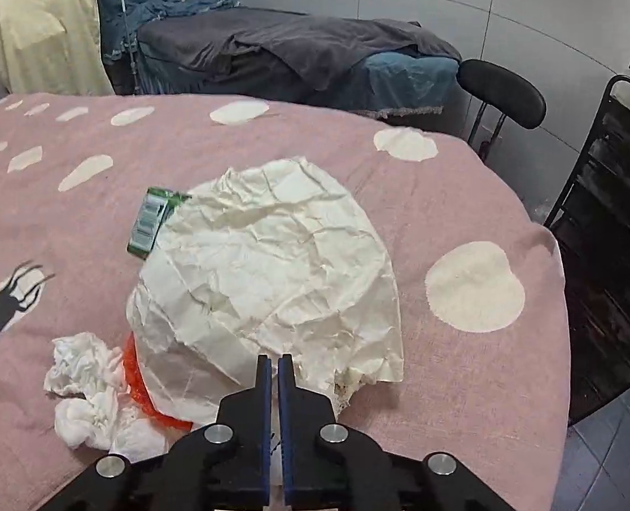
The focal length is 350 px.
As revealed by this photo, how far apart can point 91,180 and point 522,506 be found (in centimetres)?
43.8

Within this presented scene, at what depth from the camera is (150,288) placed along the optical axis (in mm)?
129

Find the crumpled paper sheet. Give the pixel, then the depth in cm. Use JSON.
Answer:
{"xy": [267, 277], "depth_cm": 13.5}

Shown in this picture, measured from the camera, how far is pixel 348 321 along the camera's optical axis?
134 millimetres

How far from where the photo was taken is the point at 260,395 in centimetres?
9.3

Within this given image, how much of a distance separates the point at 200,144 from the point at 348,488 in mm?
344

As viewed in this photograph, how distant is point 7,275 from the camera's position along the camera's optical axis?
20.4 centimetres

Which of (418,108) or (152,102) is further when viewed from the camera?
(418,108)

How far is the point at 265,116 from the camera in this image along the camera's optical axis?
0.372 meters

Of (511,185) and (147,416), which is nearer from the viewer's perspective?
(147,416)

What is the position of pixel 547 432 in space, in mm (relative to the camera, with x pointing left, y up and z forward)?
(-134, -94, 143)

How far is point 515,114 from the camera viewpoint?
807mm

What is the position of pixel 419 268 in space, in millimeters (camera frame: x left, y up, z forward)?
(-67, -7, 215)

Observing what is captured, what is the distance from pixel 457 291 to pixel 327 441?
6.04 inches

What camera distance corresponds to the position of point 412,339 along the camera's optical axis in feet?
0.603

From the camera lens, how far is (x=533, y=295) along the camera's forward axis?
0.200 metres

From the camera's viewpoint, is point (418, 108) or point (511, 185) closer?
point (418, 108)

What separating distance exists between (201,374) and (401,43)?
89.2 centimetres
